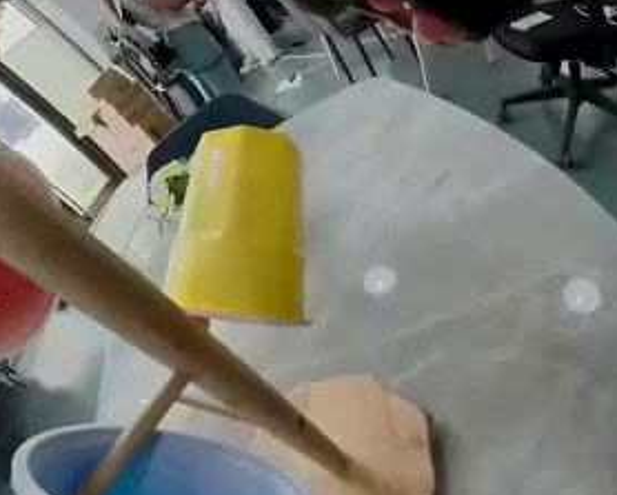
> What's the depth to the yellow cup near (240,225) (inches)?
Roughly 4.9 in
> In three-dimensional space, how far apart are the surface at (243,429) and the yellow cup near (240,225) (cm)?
Roughly 25.9 cm
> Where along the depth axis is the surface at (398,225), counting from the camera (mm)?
Roughly 417 mm
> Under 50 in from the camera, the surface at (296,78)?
Nope
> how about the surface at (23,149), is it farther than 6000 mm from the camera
Nope
